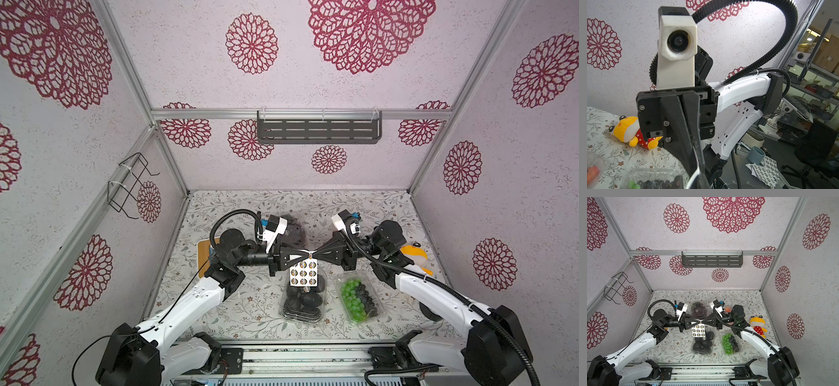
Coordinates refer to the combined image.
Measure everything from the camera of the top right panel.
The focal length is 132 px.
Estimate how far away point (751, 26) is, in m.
0.597
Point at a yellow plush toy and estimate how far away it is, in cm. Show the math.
Location: (631, 132)
Opposite edges: (619, 122), (654, 148)
Size in the image = sqrt((654 - 619)**2 + (148 - 122)**2) = 44 px
Physical size ~ 17.2 cm
Distance = focal length * physical size / size in the image = 132 * 17.2 / 44 = 51.6 cm
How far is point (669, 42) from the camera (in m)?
0.122
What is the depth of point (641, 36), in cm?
60.2
